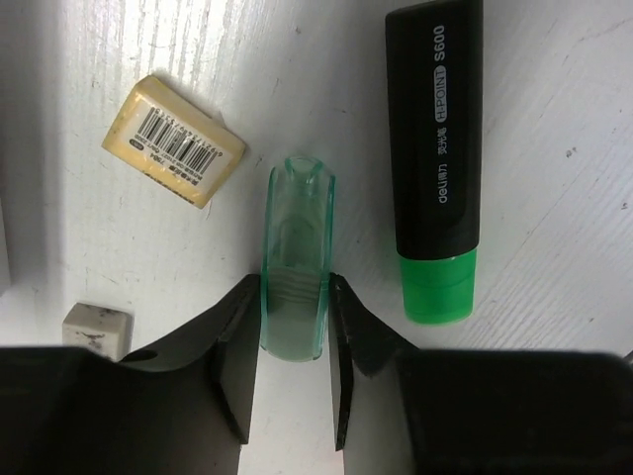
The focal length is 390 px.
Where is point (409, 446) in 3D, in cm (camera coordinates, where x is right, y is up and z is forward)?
(0.9, -1.9, 3.5)

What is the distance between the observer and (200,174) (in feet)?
0.365

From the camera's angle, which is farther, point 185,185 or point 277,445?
point 277,445

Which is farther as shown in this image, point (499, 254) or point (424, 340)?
point (424, 340)

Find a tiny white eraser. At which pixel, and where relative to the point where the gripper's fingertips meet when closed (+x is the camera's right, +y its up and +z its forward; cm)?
(97, 328), offset (-7.5, -1.6, -0.3)

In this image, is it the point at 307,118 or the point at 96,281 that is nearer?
the point at 307,118

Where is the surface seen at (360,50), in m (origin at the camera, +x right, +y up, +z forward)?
(0.014, 0.052, 0.106)

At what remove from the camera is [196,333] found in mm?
88

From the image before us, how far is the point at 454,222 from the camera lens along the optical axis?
121 millimetres

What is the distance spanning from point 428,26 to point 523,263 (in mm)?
101

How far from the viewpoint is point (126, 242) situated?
137mm

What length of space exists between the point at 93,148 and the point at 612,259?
19.3 centimetres

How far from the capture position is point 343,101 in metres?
0.113

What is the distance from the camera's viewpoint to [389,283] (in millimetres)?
154

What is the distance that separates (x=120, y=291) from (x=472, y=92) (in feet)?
0.455

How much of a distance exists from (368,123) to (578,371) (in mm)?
97

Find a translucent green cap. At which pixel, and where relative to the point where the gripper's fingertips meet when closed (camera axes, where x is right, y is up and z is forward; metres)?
(297,218), offset (0.002, 0.024, -0.023)

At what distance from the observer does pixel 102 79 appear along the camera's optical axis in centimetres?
10.6

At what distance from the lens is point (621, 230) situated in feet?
0.475

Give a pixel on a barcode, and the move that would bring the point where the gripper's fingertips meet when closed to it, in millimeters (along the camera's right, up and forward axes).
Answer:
(172, 141), offset (-32, 44, -43)
